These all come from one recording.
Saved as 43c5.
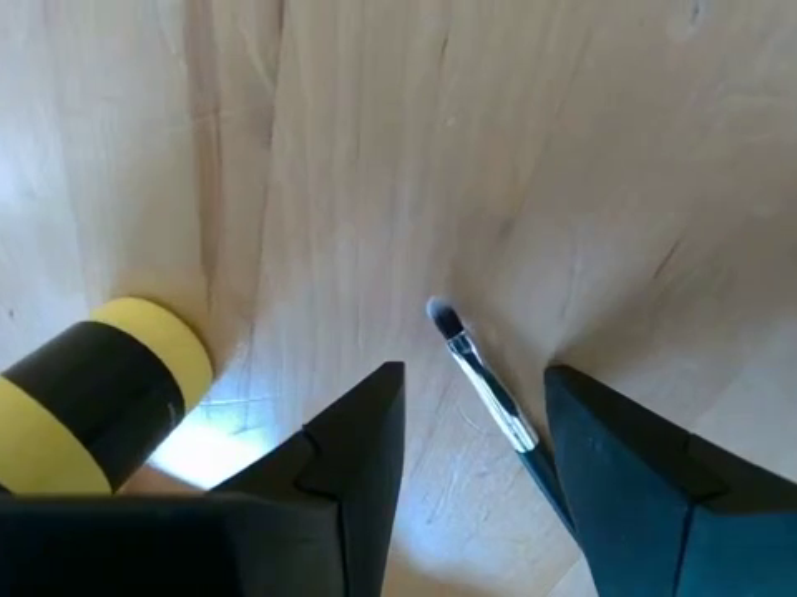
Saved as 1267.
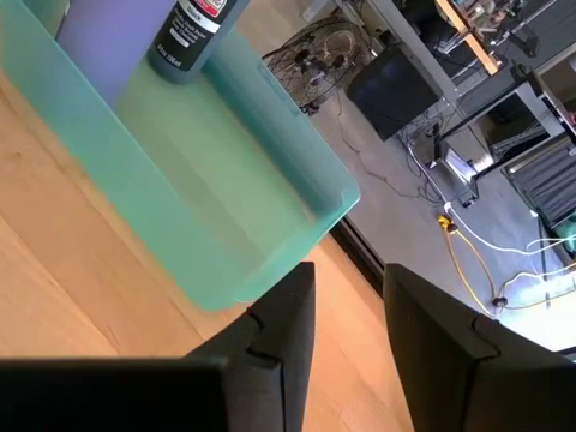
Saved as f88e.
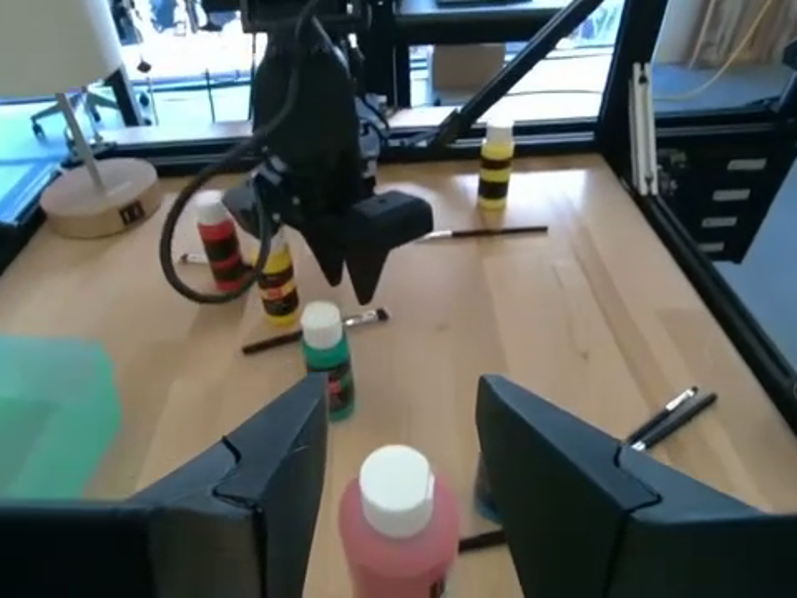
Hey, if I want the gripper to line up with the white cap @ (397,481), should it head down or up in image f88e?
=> down
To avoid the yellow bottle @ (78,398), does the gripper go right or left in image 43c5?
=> right
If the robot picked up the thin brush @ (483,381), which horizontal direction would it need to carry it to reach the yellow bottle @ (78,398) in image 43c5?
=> left
